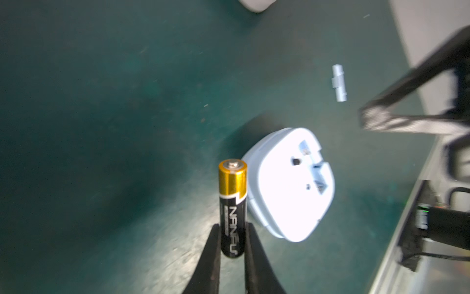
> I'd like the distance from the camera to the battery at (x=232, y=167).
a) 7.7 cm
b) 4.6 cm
a)
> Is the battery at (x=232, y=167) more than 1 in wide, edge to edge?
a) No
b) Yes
a)
